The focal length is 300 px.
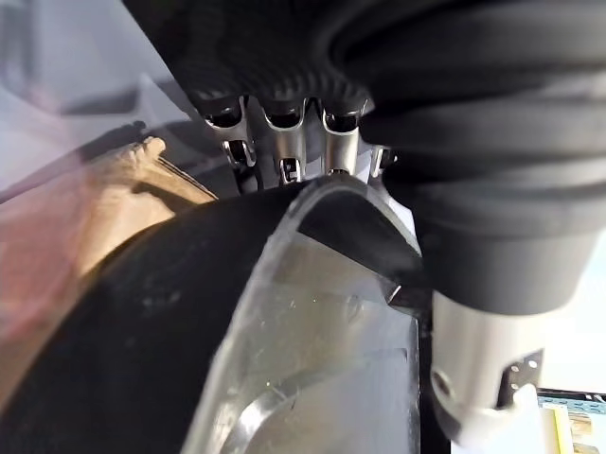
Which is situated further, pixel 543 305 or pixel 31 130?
pixel 31 130

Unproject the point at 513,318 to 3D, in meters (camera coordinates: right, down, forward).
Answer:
(0.049, 0.018, 0.071)

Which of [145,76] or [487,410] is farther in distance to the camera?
[145,76]

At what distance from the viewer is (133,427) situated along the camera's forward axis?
6.0 cm

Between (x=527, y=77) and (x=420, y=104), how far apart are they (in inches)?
0.66

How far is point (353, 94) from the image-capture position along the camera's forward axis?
0.274 ft

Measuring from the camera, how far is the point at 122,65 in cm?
13.2

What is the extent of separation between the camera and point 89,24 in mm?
115

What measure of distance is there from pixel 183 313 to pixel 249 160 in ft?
0.281

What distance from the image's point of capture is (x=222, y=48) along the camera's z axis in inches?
2.79

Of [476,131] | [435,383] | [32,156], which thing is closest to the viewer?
[476,131]

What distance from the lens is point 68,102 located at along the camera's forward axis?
131 millimetres

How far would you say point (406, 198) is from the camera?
7.2 cm

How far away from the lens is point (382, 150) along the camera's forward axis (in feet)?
0.400

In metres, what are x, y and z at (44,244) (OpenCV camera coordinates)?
(-0.112, 0.000, 0.125)

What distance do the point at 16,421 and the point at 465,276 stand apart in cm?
11.4

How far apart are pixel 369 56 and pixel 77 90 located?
0.454 ft

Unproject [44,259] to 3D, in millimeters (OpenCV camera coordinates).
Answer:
(-111, 6, 124)

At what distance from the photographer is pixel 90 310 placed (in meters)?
0.091

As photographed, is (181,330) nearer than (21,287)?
Yes

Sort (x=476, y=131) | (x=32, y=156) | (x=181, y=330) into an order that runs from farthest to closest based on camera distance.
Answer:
(x=32, y=156) → (x=181, y=330) → (x=476, y=131)

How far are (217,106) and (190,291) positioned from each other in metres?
0.063

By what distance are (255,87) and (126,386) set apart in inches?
3.26
